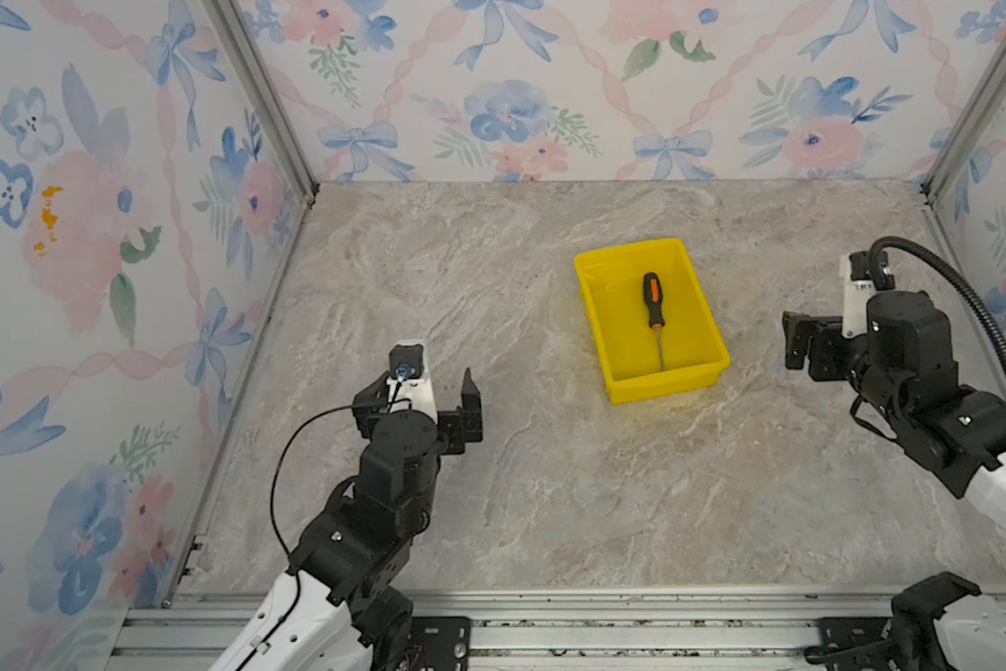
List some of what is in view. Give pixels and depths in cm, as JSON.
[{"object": "orange black handled screwdriver", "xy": [654, 294], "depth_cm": 103.8}, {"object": "yellow plastic bin", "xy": [636, 358], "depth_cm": 99.3}, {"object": "aluminium base rail", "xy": [547, 668], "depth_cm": 75.1}]
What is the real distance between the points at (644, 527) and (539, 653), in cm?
19.1
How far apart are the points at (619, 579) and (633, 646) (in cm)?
7.2
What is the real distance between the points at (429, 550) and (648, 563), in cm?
27.7
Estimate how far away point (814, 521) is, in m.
0.853
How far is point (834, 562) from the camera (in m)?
0.822
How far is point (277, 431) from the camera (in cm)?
93.0
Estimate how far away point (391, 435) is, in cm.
59.8
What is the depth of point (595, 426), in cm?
93.3
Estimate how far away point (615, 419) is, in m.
0.941
